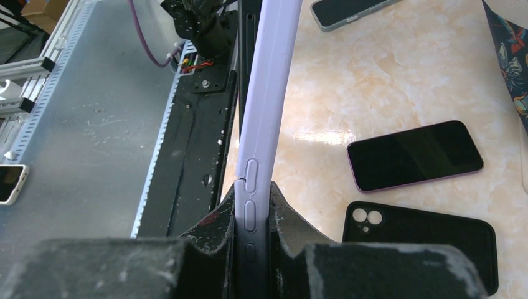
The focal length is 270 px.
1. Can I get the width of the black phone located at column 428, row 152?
~68 mm
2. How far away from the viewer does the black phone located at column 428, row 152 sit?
~333 mm
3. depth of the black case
~310 mm
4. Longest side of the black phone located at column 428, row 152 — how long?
~146 mm
